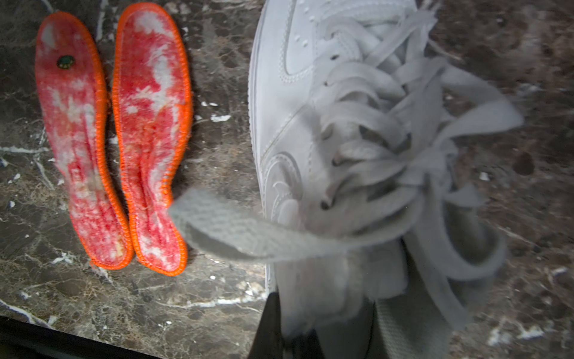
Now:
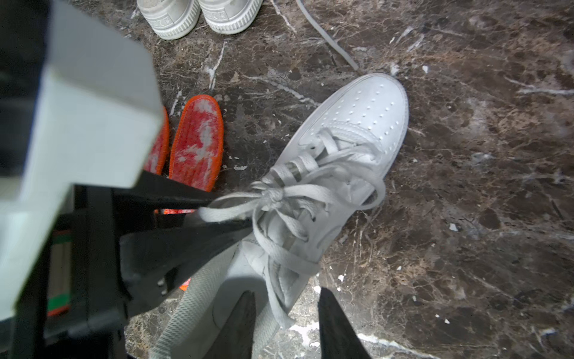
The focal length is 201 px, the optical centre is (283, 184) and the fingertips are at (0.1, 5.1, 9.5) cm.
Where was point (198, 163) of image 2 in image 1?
[157, 115]
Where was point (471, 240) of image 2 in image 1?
[501, 190]
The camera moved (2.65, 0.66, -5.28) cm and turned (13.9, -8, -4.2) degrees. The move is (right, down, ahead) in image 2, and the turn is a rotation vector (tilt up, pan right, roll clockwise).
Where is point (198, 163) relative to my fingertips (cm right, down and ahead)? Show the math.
Same point in image 1: (157, 115)
Lens distortion: small
With the camera's turn undone = (157, 115) rotated by (-13.9, 8, 4.2) degrees = (201, 162)
Disparity in x = 201 - 198 = 3 px, too small to triangulate
Depth by eye ~ 26.1 cm
Right of the camera ~ -11.2 cm
Down from the camera ~ -2.5 cm
From the fingertips = (right, down, depth) - fingertips = (-11.2, -2.5, 26.1) - (0.1, 5.1, 9.5) = (-11.3, -7.6, 16.6) cm
Between the fingers? no
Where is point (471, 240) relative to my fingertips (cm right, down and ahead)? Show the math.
Same point in image 1: (501, 190)
Lens distortion: small
With the camera's turn undone = (501, 190) rotated by (-13.9, 8, 4.2) degrees = (586, 268)
Disparity in x = 586 - 471 = 115 px
Pixels from centre = 586 - 283 = 303 px
Depth = (focal length * move right - pixels from centre * move ahead) / disparity = (201 * 2.65 - 303 * (-5.28)) / 115 = (532.65 - (-1599.84)) / 115 = 2132.49 / 115 = 18.5 cm
Right of the camera ~ 17.3 cm
Down from the camera ~ 4.8 cm
From the fingertips = (right, down, depth) - fingertips = (17.3, 4.8, 18.5) - (0.1, 5.1, 9.5) = (17.2, -0.3, 9.0) cm
Between the fingers? no
